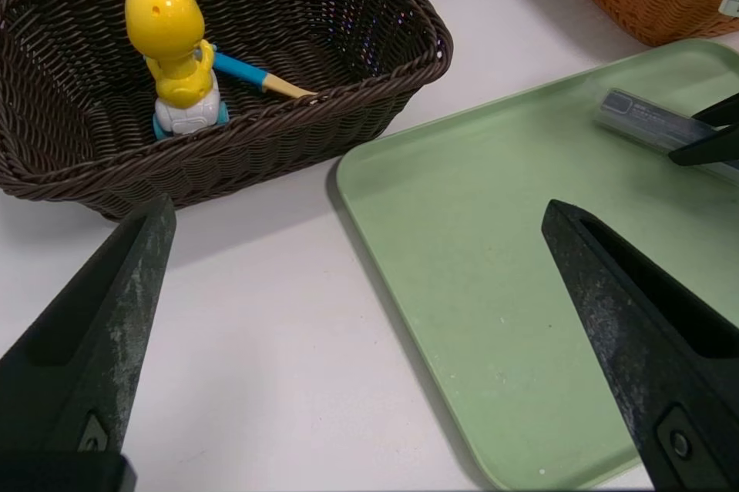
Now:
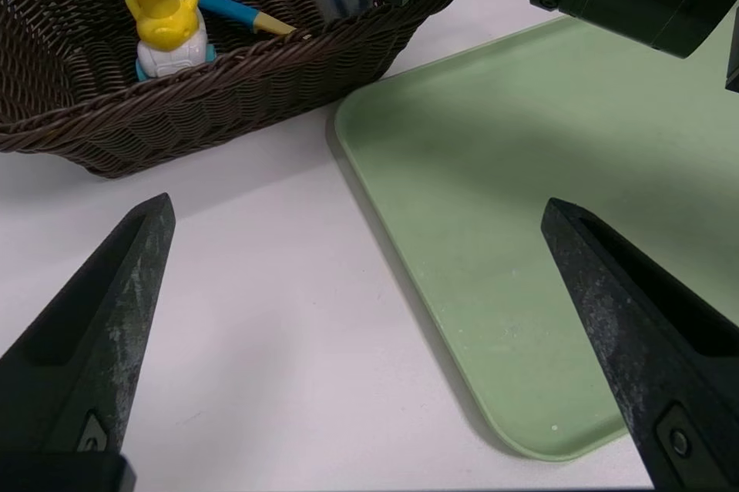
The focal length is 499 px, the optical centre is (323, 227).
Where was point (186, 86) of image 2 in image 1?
[202, 144]
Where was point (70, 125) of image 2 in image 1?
[96, 177]
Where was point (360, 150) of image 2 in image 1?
[359, 201]
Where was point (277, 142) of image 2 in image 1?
[281, 193]
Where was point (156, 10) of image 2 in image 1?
[175, 72]
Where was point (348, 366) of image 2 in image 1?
[346, 408]
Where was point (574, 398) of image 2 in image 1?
[561, 443]
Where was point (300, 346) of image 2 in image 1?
[301, 388]
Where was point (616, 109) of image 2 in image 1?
[597, 169]
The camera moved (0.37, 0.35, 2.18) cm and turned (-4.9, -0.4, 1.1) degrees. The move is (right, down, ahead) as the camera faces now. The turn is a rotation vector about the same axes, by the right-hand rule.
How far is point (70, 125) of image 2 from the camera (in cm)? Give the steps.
Same point in image 1: (96, 177)
Lens distortion: small
Corrected for the turn = (96, 177) rotated by (4.9, 0.4, -1.1) degrees = (96, 138)
Shift in x = 96 - 70 = 26 px
Pixels from centre = 96 - 323 = -227 px
Depth = (focal length * move right - pixels from centre * move ahead) / shift = (499 * 0.37 - (-227) * 2.18) / 26 = (184.63 - (-494.86)) / 26 = 679.49 / 26 = 26.1 cm
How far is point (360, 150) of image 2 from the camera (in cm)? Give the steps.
Same point in image 1: (359, 201)
Lens distortion: small
Corrected for the turn = (359, 201) rotated by (4.9, 0.4, -1.1) degrees = (362, 157)
Shift in y = 157 - 150 = 7 px, too small to triangulate
Depth ≈ 35.1 cm
